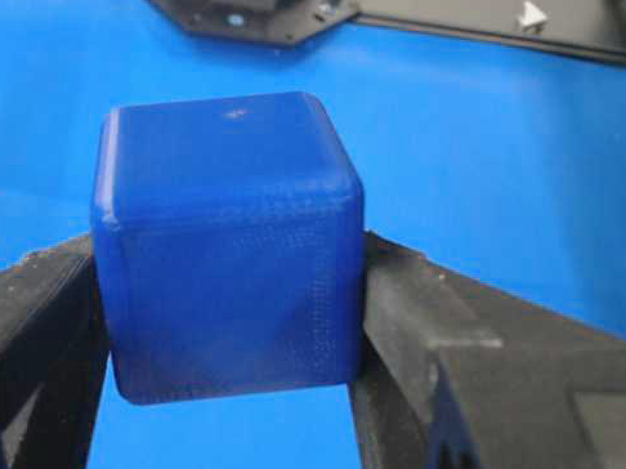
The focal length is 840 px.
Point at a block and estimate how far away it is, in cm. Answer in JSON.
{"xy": [227, 259], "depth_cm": 12.1}
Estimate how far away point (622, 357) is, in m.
0.090
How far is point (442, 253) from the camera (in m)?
0.555
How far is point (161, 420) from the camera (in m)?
0.454
